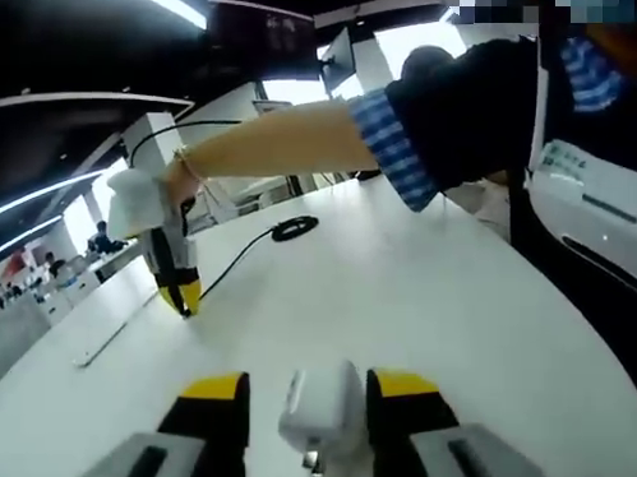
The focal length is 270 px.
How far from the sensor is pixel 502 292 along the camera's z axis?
6.80 inches

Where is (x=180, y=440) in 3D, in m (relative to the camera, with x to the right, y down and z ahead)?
(-0.038, 0.056, 0.052)

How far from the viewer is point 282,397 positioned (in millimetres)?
159

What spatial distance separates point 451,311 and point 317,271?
0.587 ft

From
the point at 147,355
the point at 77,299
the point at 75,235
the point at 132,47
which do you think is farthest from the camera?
the point at 75,235

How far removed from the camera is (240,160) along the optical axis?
29.2 centimetres

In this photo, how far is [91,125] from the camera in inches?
105.52

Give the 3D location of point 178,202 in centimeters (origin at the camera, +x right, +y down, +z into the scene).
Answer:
(-17.5, -4.7, 30.4)

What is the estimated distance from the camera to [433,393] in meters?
0.08

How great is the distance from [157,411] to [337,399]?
17.8 centimetres

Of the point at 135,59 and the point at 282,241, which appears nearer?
the point at 282,241

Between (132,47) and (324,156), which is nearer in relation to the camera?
(324,156)

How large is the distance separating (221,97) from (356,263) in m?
5.40

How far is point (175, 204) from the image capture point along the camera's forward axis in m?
0.30

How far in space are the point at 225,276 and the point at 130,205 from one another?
21.5 centimetres

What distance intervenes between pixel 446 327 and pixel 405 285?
7.1cm

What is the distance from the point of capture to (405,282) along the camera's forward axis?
239mm

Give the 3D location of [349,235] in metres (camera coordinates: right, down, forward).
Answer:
(0.046, -0.005, 0.401)

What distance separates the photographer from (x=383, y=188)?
0.61 metres

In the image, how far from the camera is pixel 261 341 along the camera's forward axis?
0.23 metres

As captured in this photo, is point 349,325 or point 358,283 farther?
point 358,283

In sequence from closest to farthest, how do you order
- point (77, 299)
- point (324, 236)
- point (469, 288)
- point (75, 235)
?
1. point (469, 288)
2. point (324, 236)
3. point (77, 299)
4. point (75, 235)

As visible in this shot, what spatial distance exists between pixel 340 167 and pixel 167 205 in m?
0.21
